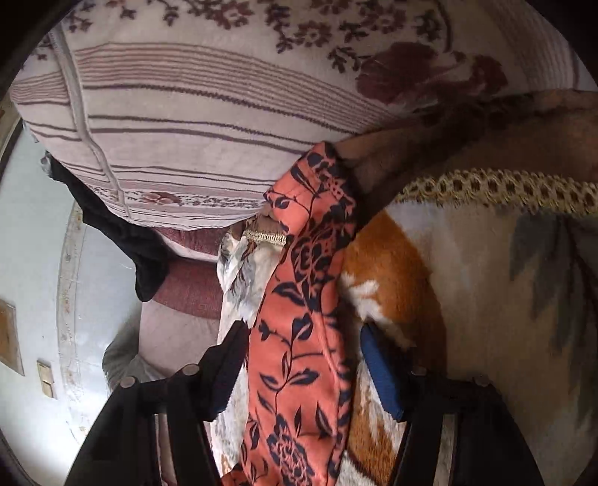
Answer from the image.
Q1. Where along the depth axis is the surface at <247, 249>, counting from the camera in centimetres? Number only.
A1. 32

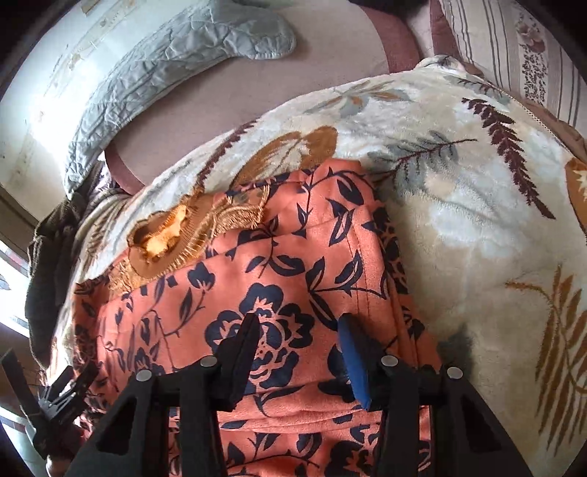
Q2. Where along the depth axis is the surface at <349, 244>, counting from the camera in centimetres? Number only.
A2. 14

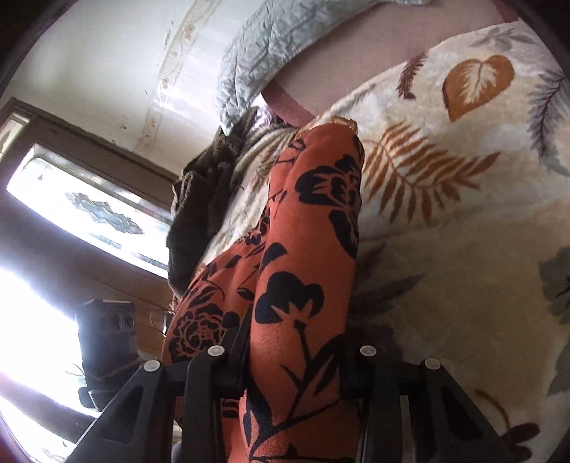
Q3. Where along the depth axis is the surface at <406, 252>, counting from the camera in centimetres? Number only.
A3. 17

